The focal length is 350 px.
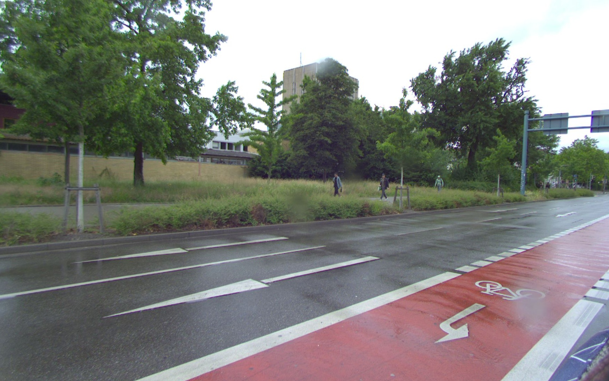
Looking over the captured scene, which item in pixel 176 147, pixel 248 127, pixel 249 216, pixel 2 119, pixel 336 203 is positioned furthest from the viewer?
pixel 2 119

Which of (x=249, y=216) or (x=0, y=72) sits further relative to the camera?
(x=249, y=216)

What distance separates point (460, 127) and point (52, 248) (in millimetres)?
42558

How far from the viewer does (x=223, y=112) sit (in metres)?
21.3

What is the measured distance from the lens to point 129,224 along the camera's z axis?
28.1 feet

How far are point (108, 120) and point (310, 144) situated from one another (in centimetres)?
1723

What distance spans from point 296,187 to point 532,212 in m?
13.2

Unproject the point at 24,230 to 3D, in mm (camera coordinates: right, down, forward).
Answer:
(-6105, 840, 7556)

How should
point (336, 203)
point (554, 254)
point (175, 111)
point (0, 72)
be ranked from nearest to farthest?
point (0, 72)
point (554, 254)
point (336, 203)
point (175, 111)

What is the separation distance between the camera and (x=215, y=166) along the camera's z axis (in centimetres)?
3332

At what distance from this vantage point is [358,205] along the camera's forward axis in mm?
14308

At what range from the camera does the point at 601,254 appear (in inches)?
300

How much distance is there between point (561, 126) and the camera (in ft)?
97.7

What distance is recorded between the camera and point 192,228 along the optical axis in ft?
31.3

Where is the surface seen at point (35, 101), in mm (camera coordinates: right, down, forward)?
(-5571, -1768, 7133)

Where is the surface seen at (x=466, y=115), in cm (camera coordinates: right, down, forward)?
(1976, -887, 4259)

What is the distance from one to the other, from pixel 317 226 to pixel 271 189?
8.77 meters

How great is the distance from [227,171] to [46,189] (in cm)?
2118

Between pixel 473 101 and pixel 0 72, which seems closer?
pixel 0 72

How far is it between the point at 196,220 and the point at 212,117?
41.1 feet

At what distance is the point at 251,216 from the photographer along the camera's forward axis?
10915mm

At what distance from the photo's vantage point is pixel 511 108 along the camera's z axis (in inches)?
1585

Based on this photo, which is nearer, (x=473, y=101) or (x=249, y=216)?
(x=249, y=216)
